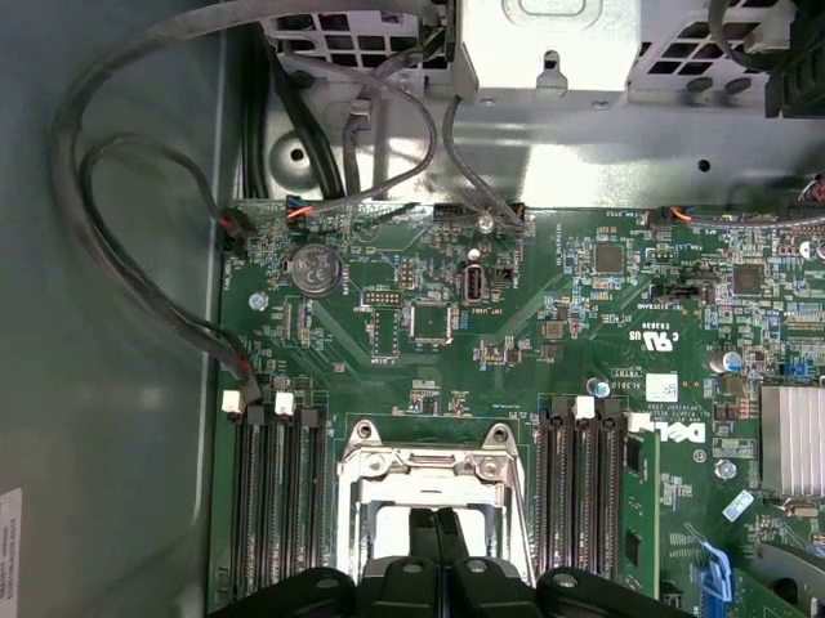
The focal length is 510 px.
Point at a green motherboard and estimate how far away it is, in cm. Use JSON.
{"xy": [419, 321], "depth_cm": 21.2}
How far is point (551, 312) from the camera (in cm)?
21.1
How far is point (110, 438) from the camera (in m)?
0.144
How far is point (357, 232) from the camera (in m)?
0.215
